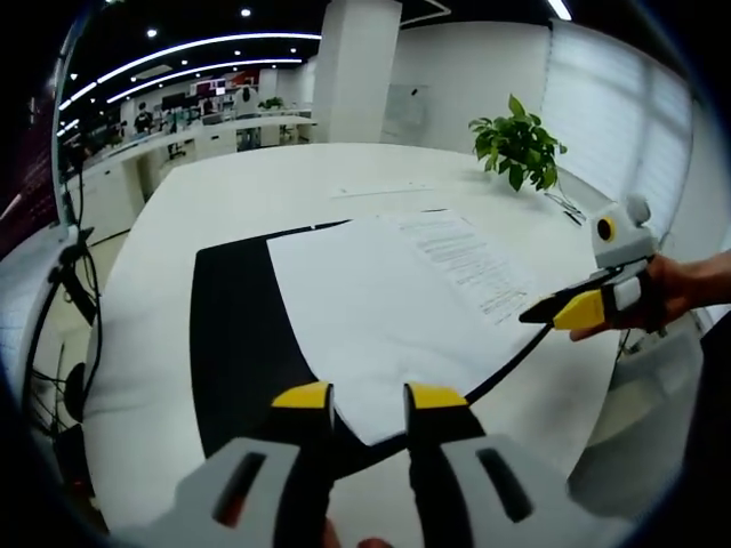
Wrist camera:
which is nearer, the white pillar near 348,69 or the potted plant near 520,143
The potted plant
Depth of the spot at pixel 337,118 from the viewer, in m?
2.354m
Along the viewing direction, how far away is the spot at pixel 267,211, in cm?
39.8cm
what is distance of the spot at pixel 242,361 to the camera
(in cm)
18.5cm
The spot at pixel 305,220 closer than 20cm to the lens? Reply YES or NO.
NO
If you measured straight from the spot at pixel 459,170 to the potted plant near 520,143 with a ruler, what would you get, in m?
0.287m
